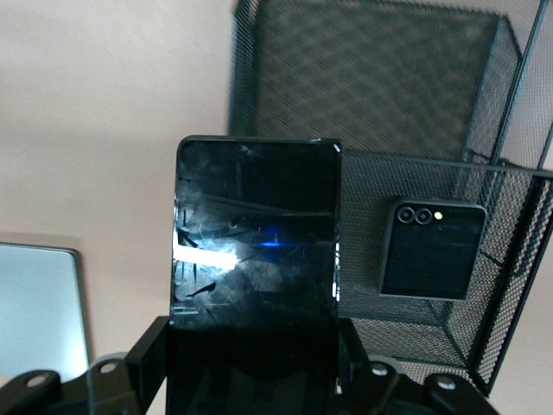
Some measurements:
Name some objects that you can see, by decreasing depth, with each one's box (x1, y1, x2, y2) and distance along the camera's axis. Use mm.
silver laptop: [0, 244, 89, 381]; 464 mm
black mesh basket: [229, 0, 553, 168]; 353 mm
black mesh basket: [340, 150, 553, 393]; 314 mm
black smartphone: [380, 200, 486, 300]; 259 mm
black smartphone: [170, 137, 341, 336]; 142 mm

